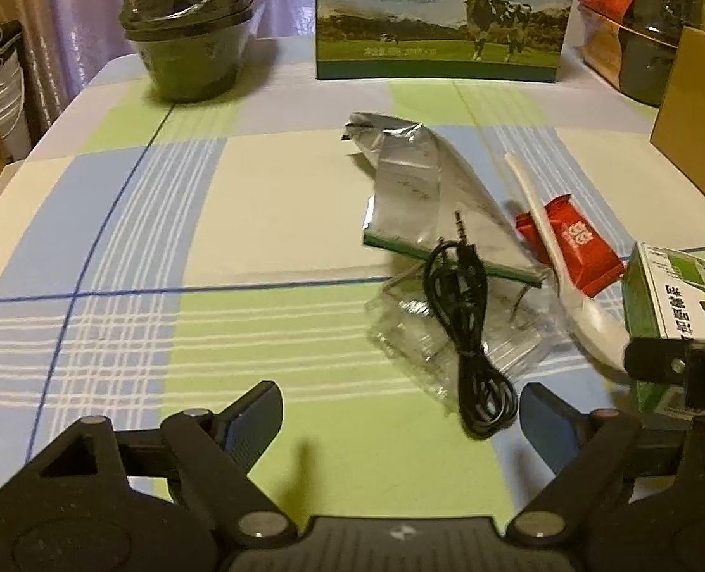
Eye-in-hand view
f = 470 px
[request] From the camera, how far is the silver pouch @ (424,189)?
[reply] 215mm
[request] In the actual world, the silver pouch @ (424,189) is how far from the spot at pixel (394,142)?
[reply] 41mm
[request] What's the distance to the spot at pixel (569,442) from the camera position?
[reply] 97mm
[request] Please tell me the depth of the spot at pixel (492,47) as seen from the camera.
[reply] 446mm
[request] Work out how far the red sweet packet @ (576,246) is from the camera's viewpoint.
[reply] 254mm
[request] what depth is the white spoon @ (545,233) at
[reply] 255mm
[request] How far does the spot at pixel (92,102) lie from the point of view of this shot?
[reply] 450mm
